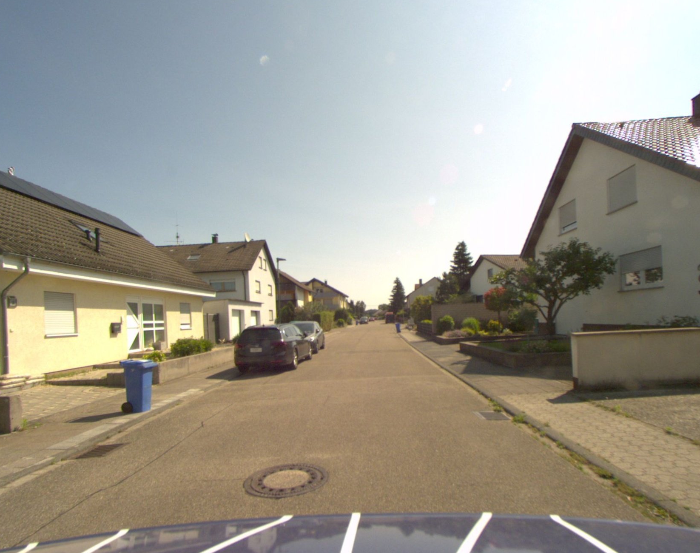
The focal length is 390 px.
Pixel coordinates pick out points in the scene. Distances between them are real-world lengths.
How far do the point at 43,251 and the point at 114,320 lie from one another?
3.55 m

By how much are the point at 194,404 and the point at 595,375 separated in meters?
7.92

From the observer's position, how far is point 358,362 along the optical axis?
13.7 meters

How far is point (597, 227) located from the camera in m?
14.5

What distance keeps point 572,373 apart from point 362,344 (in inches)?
663

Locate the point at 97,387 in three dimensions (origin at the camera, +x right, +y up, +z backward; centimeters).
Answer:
(-650, -289, -980)

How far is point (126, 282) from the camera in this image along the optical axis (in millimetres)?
13522

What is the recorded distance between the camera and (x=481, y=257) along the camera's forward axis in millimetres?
41040

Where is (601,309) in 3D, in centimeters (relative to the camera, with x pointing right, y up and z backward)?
(934, -126, -1415)

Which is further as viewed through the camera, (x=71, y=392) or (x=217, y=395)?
(x=71, y=392)

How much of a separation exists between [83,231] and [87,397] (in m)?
8.81

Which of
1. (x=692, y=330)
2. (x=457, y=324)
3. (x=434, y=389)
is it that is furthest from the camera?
(x=457, y=324)

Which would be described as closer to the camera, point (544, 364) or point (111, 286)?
point (544, 364)

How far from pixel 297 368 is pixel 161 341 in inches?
309

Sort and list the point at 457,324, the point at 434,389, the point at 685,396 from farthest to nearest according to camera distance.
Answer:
the point at 457,324
the point at 434,389
the point at 685,396

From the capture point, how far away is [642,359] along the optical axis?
6.58 meters

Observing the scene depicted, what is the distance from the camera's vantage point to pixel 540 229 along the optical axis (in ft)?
61.3

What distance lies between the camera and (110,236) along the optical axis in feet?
57.7

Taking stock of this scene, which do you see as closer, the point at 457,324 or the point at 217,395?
the point at 217,395

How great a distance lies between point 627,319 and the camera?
41.9 feet

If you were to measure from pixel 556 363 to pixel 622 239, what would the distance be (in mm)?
6418

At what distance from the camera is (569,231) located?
55.4ft

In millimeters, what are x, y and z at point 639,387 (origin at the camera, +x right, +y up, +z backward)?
(5118, -1968, -6556)
